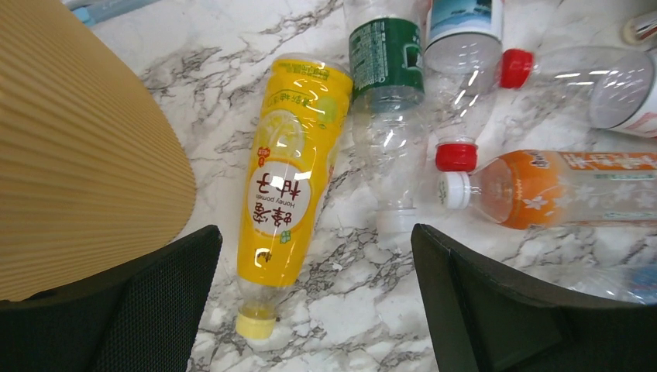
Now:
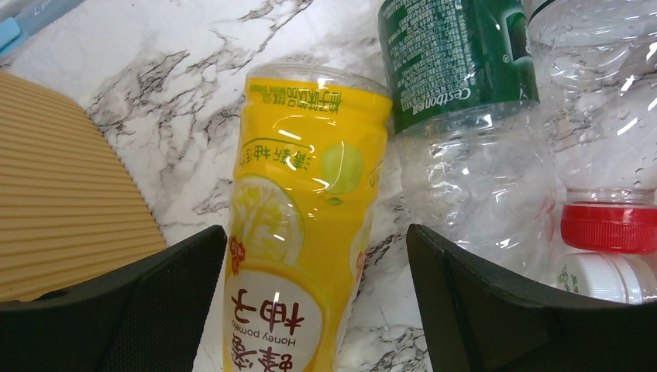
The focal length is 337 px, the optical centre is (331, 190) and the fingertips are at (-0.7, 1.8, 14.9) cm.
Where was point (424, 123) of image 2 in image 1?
[363, 94]
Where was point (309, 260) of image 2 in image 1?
[306, 157]
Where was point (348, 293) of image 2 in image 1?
[324, 185]
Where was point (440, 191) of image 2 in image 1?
[375, 145]
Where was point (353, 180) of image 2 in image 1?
[332, 118]
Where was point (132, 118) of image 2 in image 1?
[175, 86]
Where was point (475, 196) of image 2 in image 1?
[393, 148]
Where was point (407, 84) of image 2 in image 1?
[357, 74]
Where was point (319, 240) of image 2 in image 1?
[312, 147]
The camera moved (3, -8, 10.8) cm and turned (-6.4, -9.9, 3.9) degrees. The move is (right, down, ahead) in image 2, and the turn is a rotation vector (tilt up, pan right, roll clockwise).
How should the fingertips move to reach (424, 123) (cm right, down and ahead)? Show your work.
In image 1: (363, 94)
Lens distortion: small
Without the rotation = (363, 94) rotated by (6.4, 9.9, -3.9) degrees = (417, 44)
Shift in y = 44 - 123 = -79 px
Pixels from centre = 44 - 190 = -146 px
Depth = (focal length * move down - pixels from centre * move ahead) / shift = (337 * (-8) - (-146) * 10.8) / (-79) = (-2696 - (-1576.8)) / (-79) = -1119.2 / (-79) = 14.2 cm
Right of the camera = (x - centre x) * depth / focal length = (424 - 331) * 14.2 / 337 = 3.9 cm
Down from the camera = (y - centre y) * depth / focal length = (123 - 190) * 14.2 / 337 = -2.8 cm
From the fingertips = (right, down, depth) - fingertips = (3.9, -2.8, 14.2) - (-0.7, 1.8, 14.9) = (4.6, -4.6, -0.7) cm
Is that point where the fingertips would close? no
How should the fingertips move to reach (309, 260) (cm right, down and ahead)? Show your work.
In image 1: (306, 157)
Lens distortion: small
Without the rotation = (306, 157) rotated by (6.4, 9.9, -3.9) degrees = (361, 118)
Shift in y = 118 - 260 = -142 px
Pixels from centre = 118 - 190 = -72 px
Depth = (focal length * move down - pixels from centre * move ahead) / shift = (337 * (-8) - (-72) * 10.8) / (-142) = (-2696 - (-777.6)) / (-142) = -1918.4 / (-142) = 13.5 cm
Right of the camera = (x - centre x) * depth / focal length = (309 - 331) * 13.5 / 337 = -0.9 cm
Down from the camera = (y - centre y) * depth / focal length = (260 - 190) * 13.5 / 337 = 2.8 cm
From the fingertips = (right, down, depth) - fingertips = (-0.9, 2.8, 13.5) - (-0.7, 1.8, 14.9) = (-0.2, 1.0, -1.4) cm
Is that point where the fingertips would close? yes
